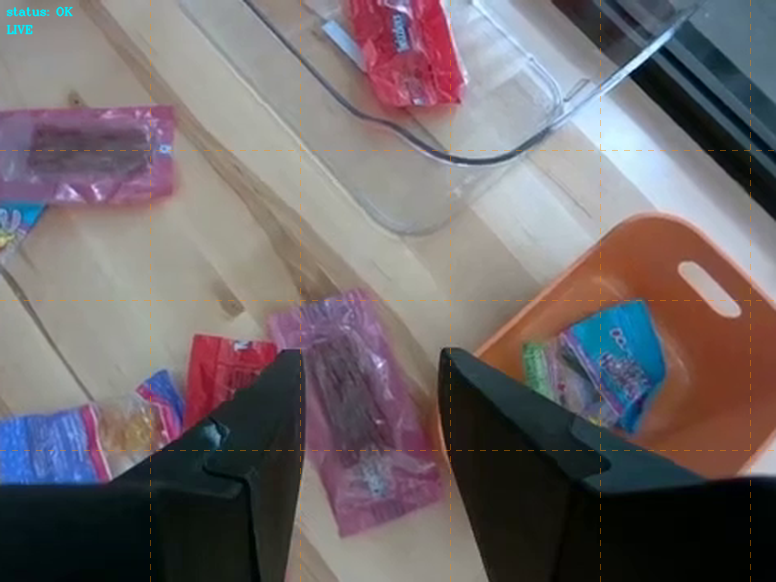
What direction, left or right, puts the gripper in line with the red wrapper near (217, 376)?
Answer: The lateral correction needed for the red wrapper near (217, 376) is to the left.
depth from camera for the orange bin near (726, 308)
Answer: The orange bin near (726, 308) lies at roughly 249 mm from the camera.
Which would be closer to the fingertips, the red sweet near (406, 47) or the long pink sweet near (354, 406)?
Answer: When the red sweet near (406, 47) and the long pink sweet near (354, 406) are compared by distance to the fingertips, the closer is the long pink sweet.
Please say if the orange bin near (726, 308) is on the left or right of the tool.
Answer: The orange bin near (726, 308) is positioned to the gripper's right.
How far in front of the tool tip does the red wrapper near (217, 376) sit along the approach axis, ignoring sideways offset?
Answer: Along where the gripper points, the separation between its tips and the red wrapper near (217, 376) is 132 mm.
